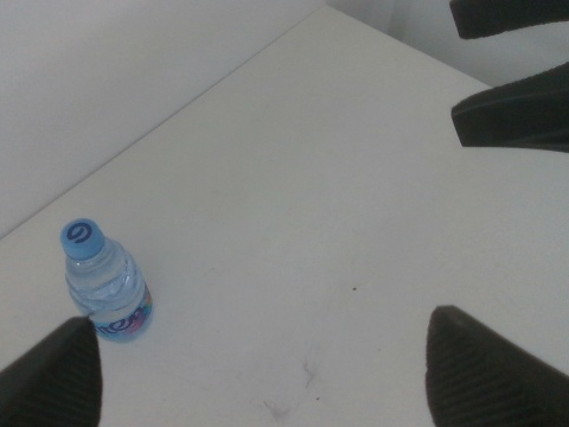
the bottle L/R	left
